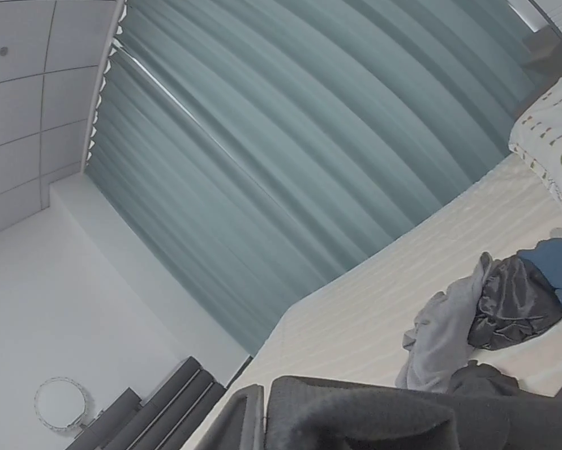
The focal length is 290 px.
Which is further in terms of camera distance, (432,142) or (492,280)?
(432,142)

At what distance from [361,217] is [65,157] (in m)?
2.922

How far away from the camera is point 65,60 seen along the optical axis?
1.752 metres

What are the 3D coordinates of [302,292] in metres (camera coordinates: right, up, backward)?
(0.169, -0.521, -2.222)

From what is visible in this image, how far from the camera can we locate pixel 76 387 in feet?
6.817

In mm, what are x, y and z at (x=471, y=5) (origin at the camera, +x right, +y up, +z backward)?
(883, 1005, -1019)

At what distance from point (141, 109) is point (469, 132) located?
2.301 meters

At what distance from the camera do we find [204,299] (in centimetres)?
289.7

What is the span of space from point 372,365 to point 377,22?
1475 millimetres

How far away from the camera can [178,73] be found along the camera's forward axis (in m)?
1.858

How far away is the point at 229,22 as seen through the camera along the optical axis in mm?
1543

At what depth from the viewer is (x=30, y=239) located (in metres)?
2.512

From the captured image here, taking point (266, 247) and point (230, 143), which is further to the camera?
point (266, 247)

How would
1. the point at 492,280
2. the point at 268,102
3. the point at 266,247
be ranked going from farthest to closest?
1. the point at 266,247
2. the point at 268,102
3. the point at 492,280

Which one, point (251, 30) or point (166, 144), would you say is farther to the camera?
point (166, 144)

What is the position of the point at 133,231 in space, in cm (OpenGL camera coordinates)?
(-160.2, -6.4, -295.7)

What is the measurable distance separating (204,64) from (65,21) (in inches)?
43.67

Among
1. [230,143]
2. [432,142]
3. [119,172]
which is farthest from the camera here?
[119,172]

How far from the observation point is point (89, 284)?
8.746 feet

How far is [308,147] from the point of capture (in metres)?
1.701

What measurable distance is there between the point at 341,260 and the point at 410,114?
3.314 ft

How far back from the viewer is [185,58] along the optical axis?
1776 millimetres

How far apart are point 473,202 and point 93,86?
9.660 ft
